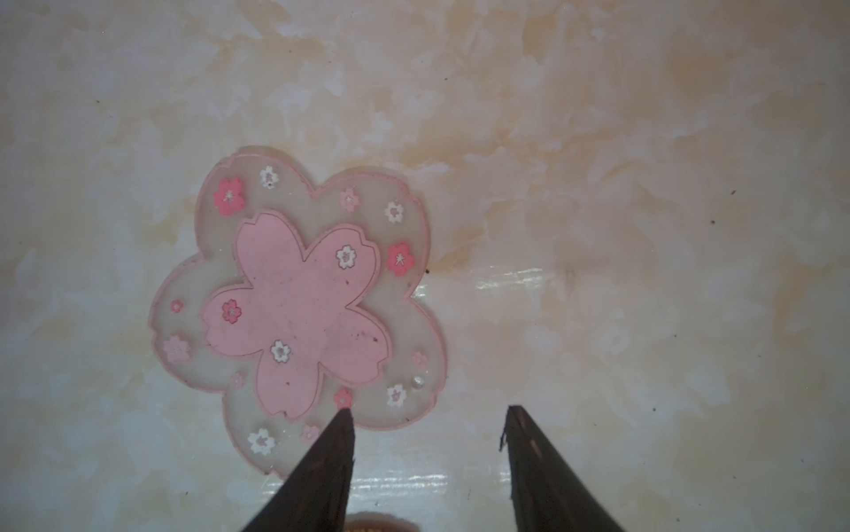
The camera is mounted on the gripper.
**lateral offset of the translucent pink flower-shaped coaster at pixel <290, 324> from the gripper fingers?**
Left 7.0 centimeters.

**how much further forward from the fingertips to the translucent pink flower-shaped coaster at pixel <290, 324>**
6.0 centimeters.

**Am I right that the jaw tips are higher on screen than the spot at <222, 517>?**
Yes.

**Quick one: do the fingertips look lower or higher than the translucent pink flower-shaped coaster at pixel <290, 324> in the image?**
Lower.

